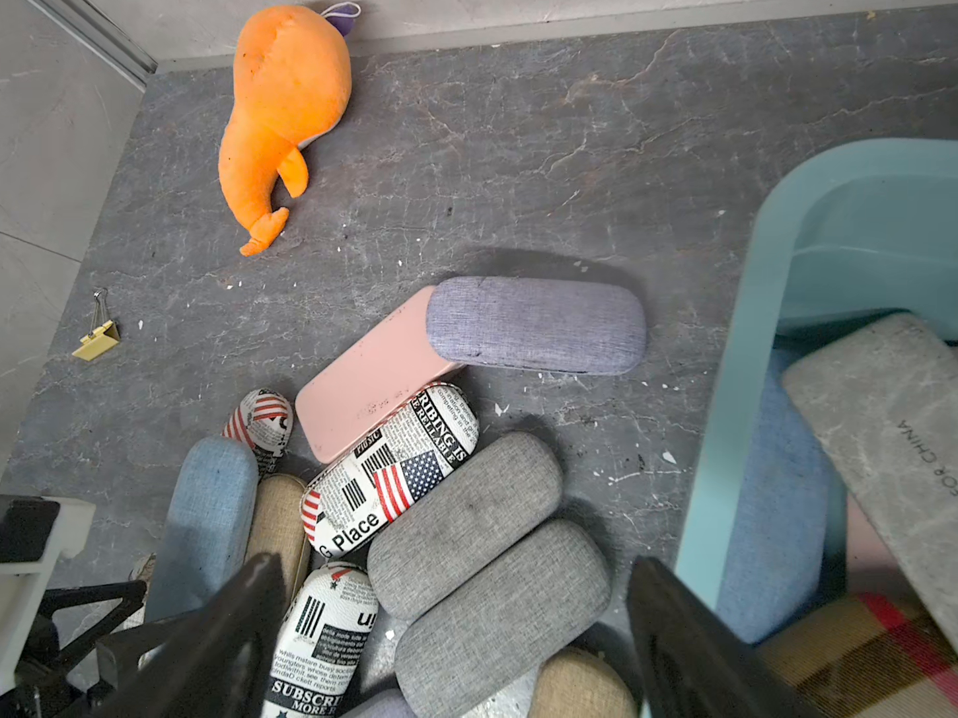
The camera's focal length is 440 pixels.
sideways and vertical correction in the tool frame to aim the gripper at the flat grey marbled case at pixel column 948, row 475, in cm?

21.4 cm right and 5.6 cm down

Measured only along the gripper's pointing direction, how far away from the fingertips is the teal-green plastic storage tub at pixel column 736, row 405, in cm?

6.4 cm

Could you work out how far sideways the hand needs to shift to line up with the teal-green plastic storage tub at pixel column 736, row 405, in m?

0.095 m right

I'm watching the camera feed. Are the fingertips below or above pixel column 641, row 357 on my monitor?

below

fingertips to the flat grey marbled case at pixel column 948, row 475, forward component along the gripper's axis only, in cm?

8.6 cm

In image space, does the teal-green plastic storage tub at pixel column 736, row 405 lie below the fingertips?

no

